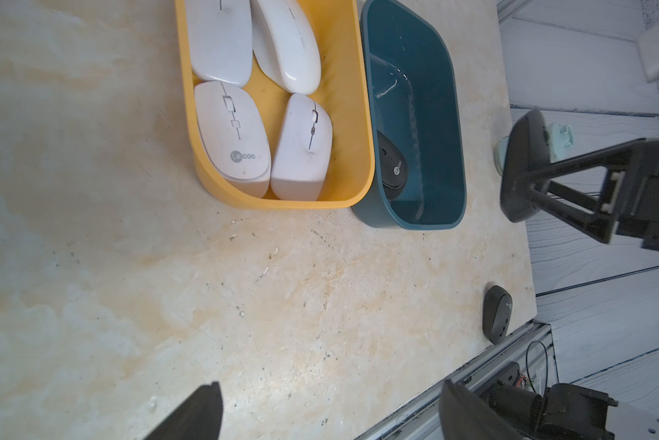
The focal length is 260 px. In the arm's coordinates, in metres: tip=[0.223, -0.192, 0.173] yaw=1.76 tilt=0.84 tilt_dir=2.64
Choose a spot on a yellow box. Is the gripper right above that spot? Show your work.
Yellow box: at (339, 94)
Spot straight below the gripper: (216, 327)
Error right in the image ≈ 0.104 m
Error up in the image ≈ 0.218 m
Image right, in the arm's axes = (cos(yaw), sin(yaw)) = (cos(1.76), sin(1.76)) = (-0.188, 0.982)
Image up, in the arm's axes = (-sin(yaw), cos(yaw)) = (-0.982, -0.188)
Move = error right × image right + error up × image up = 0.104 × (-0.188, 0.982) + 0.218 × (-0.982, -0.188) = (-0.234, 0.061) m
Goal = tip + move = (0.223, -0.192) + (-0.234, 0.061) = (-0.011, -0.131) m
Distance to move = √((-0.234)² + 0.061²) = 0.242 m
Lined up (within 0.02 m)? 0.242 ≥ 0.02, so no
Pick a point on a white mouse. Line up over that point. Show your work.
White mouse: at (284, 45)
Spot straight below the gripper: (216, 327)
Error right in the image ≈ 0.040 m
Error up in the image ≈ 0.242 m
Image right, in the arm's axes = (cos(yaw), sin(yaw)) = (cos(1.76), sin(1.76)) = (-0.188, 0.982)
Image up, in the arm's axes = (-sin(yaw), cos(yaw)) = (-0.982, -0.188)
Move = error right × image right + error up × image up = 0.040 × (-0.188, 0.982) + 0.242 × (-0.982, -0.188) = (-0.245, -0.006) m
Goal = tip + move = (0.223, -0.192) + (-0.245, -0.006) = (-0.022, -0.198) m
Distance to move = √((-0.245)² + (-0.006)²) = 0.245 m
Already lined up (within 0.02 m)? 0.245 ≥ 0.02, so no
